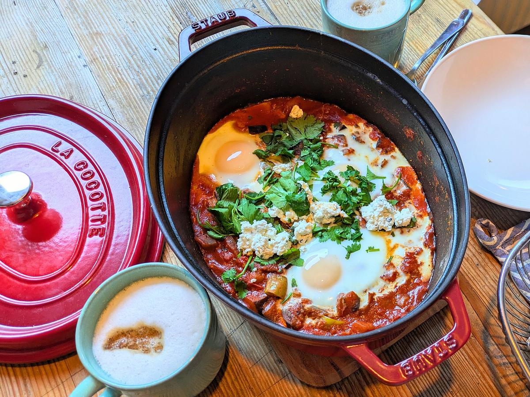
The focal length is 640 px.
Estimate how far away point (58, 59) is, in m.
0.591
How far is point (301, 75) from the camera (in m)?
0.529
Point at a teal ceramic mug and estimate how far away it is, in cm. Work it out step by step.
Position in the image: (170, 383)
Opposite edges: (77, 325), (223, 356)
Size in pixels = sqrt((223 - 77)**2 + (356 - 325)**2) = 149 px
Actual size ~ 9.9 cm
Distance = focal length * actual size / size in pixels = 640 * 9.9 / 149 = 42.5 cm
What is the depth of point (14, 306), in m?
0.479
